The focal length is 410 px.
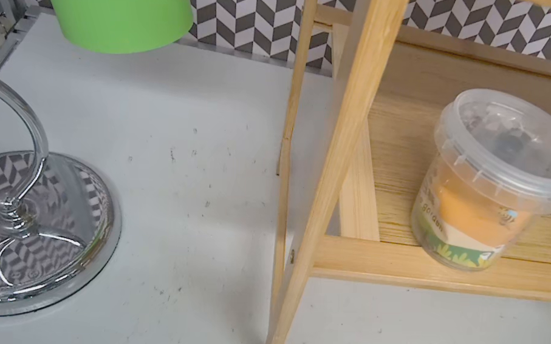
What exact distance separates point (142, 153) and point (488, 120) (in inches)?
14.08

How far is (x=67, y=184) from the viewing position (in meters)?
0.401

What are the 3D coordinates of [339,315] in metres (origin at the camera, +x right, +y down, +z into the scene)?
(0.062, 0.128, 0.370)

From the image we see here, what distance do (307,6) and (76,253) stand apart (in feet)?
0.887

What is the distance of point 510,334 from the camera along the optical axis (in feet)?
1.257

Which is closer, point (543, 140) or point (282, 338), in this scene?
point (543, 140)

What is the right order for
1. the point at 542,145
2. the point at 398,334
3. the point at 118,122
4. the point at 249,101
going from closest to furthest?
1. the point at 542,145
2. the point at 398,334
3. the point at 118,122
4. the point at 249,101

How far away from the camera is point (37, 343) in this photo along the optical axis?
329mm

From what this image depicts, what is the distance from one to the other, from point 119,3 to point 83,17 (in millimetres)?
25

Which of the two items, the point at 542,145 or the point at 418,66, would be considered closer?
the point at 542,145

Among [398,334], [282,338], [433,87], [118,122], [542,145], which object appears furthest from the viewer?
[118,122]

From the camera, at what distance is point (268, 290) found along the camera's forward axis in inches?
14.85

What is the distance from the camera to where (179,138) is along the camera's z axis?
1.565ft

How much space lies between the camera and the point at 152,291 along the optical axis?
0.364 m

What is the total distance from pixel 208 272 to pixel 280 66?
12.53 inches

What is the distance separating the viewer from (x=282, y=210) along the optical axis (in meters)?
0.414

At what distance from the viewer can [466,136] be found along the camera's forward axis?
173 mm

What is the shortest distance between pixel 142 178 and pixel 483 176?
0.352 m

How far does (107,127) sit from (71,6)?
220 mm

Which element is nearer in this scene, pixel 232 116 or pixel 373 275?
pixel 373 275

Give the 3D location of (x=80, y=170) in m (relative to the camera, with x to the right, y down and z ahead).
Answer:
(-0.183, 0.002, 0.414)

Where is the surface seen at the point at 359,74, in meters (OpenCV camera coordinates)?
(0.026, -0.027, 0.125)

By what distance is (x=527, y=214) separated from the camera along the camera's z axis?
16.6 centimetres
